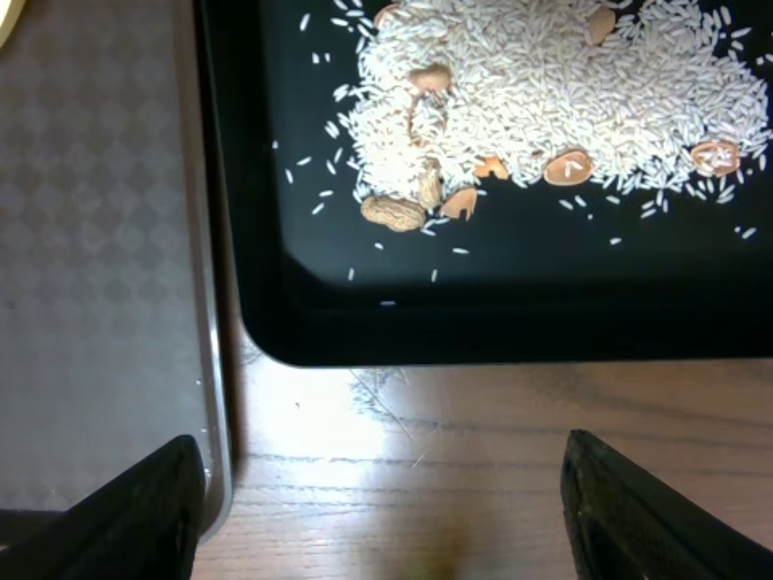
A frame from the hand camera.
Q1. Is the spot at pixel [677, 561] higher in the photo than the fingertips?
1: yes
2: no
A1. 2

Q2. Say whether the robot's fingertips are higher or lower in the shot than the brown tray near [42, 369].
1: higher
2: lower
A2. 2

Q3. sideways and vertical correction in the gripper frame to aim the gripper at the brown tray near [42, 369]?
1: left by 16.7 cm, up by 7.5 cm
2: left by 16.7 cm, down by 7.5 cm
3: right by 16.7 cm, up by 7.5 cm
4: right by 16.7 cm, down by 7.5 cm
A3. 2

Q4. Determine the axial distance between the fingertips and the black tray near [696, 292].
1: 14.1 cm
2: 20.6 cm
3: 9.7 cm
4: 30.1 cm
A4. 1

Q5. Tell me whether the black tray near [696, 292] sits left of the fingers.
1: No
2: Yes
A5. 1

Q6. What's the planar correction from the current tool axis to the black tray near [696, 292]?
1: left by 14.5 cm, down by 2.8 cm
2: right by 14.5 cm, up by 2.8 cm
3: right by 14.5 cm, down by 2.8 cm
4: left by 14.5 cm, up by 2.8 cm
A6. 3

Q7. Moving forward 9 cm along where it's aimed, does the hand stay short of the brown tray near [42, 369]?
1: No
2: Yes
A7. 2

